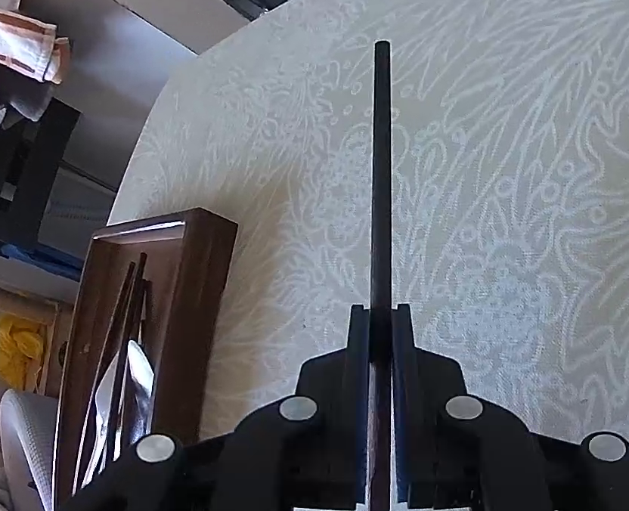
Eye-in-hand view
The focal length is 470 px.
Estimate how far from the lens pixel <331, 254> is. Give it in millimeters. Around 210 mm
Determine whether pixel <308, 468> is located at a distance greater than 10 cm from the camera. No
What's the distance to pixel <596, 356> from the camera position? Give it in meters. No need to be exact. Around 0.12 m
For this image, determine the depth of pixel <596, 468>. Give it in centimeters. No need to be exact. Around 6 cm
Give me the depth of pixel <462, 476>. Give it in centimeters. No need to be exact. Around 7 cm
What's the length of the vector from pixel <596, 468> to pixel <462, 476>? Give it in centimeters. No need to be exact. Around 2 cm
